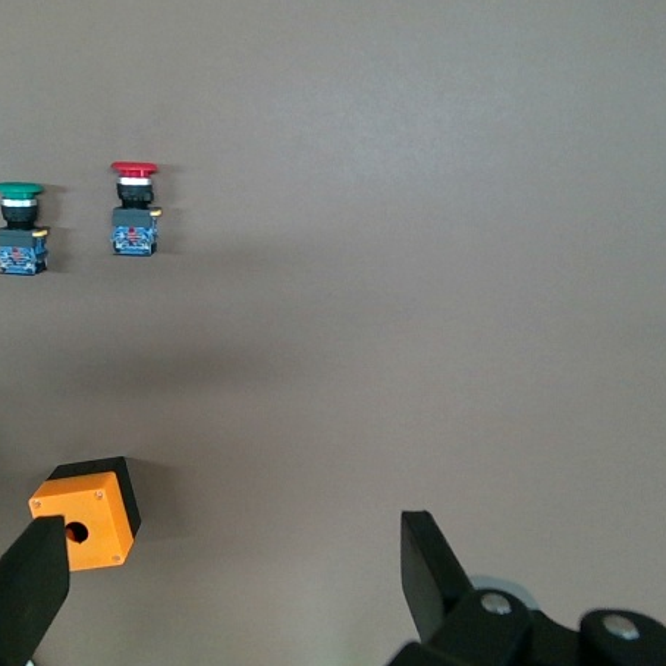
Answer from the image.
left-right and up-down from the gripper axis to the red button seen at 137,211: Left 0.099m and up 0.110m.
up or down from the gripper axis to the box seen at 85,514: Down.
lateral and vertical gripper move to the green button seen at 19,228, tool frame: Left 0.204m and up 0.098m.
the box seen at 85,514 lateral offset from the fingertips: Left 0.152m.
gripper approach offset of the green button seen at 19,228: 0.340m.
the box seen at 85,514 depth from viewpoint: 0.503m.
